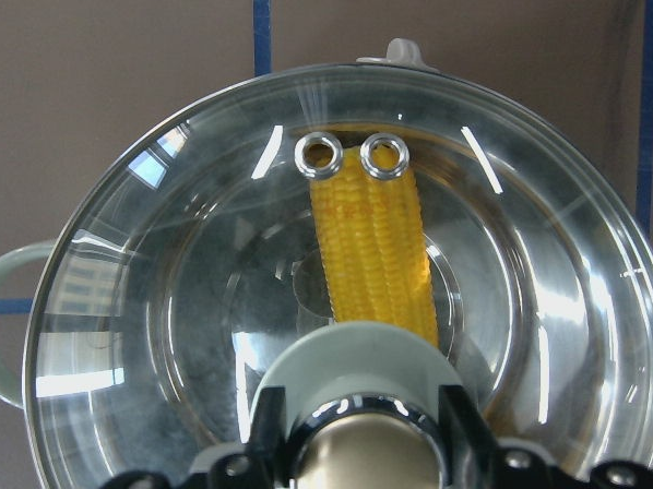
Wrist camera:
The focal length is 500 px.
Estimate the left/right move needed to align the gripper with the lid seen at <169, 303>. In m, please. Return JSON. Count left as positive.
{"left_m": 0.086}
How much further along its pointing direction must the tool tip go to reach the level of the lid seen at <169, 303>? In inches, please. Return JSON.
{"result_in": 3.3}
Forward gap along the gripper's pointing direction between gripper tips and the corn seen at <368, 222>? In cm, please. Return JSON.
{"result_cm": 6.7}
